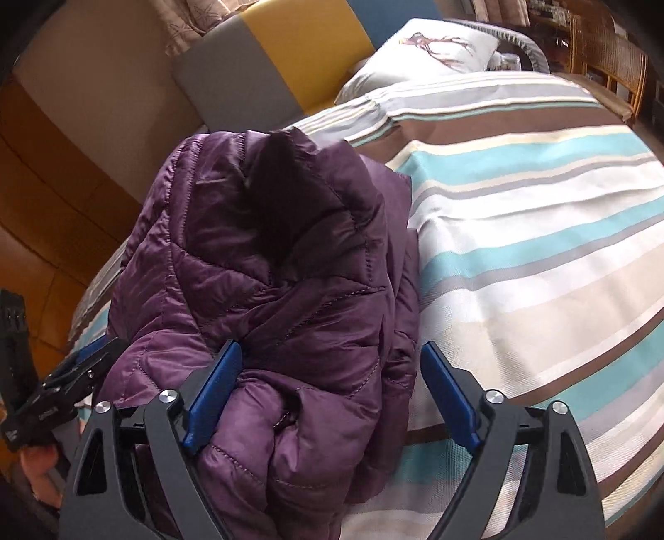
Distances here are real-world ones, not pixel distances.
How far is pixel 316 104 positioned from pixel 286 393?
1029 millimetres

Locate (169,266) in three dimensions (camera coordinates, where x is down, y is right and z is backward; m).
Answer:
(-0.006, -0.093, -0.123)

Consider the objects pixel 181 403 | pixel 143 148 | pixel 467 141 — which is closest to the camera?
pixel 181 403

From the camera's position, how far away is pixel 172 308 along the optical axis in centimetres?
11.8

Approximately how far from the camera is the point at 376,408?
3.76 inches

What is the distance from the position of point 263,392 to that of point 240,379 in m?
0.02

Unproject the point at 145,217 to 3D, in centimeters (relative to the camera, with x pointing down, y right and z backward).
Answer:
(-4.4, -13.8, -14.5)

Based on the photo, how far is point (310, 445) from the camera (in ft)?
0.26

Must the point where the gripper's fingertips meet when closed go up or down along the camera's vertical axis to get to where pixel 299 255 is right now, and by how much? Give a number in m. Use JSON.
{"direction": "up", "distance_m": 0.046}

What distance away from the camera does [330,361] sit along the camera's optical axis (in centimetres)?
9.6

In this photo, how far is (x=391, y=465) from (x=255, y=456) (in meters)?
0.07

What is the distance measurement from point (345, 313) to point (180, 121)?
153.2 cm

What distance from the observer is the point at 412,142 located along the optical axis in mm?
201

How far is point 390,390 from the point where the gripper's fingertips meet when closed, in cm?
3.6

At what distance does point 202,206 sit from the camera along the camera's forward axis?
121mm

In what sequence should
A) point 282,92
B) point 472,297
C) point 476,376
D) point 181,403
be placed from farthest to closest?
point 282,92
point 472,297
point 476,376
point 181,403

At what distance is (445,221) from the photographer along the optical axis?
0.15 metres

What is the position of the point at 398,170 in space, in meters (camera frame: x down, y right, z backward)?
(-0.093, 0.056, -0.203)

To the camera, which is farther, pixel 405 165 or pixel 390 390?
pixel 405 165

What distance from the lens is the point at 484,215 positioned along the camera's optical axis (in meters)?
0.15

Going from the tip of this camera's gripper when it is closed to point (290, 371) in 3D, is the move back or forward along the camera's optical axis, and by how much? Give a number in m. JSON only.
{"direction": "back", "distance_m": 0.028}

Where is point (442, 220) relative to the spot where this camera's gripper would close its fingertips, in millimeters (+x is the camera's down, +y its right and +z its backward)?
(-73, 71, -25)

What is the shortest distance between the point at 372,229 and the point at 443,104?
0.815ft

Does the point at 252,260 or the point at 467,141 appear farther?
the point at 467,141

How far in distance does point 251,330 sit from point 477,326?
0.12 m

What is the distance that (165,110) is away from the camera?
3.080 feet
